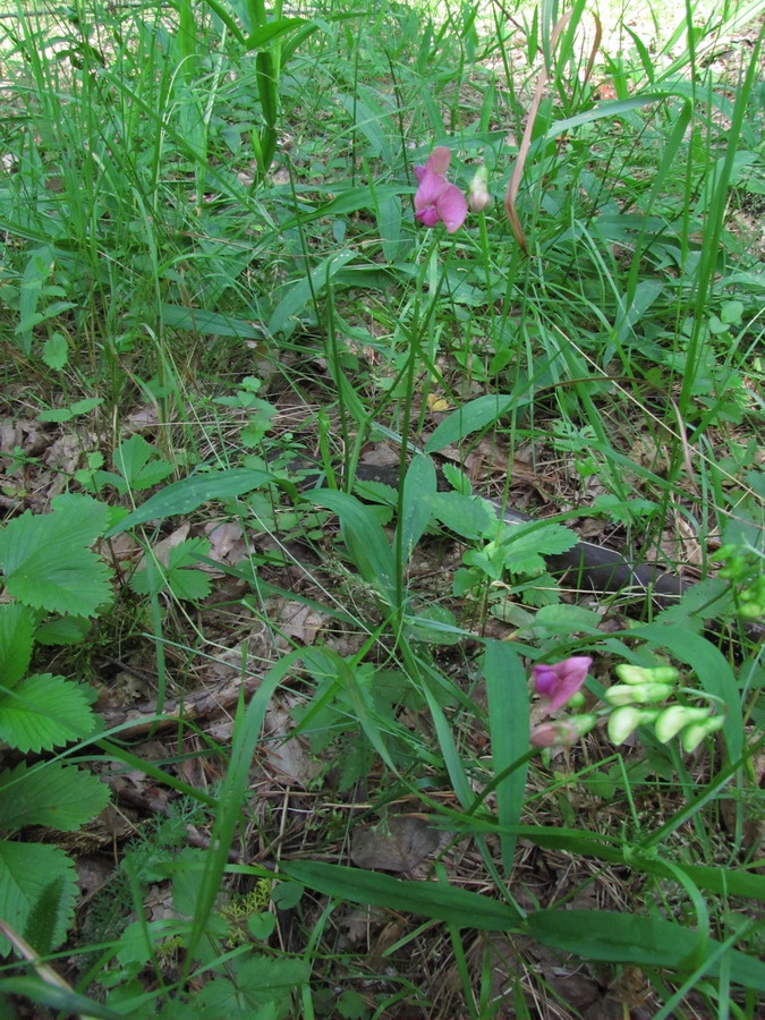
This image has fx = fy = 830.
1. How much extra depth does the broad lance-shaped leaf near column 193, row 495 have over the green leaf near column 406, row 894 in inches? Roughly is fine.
4 in.
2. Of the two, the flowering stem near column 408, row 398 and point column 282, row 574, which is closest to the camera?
The flowering stem near column 408, row 398.
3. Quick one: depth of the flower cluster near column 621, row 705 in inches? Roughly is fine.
10 in.
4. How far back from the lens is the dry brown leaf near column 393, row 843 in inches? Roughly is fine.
15 in.
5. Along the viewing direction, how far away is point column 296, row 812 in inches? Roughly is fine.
15 in.
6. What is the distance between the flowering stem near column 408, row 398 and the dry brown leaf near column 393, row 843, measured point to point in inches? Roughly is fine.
8 in.
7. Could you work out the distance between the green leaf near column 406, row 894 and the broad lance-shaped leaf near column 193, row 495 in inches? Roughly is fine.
8 in.
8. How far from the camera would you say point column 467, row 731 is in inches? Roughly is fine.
16 in.
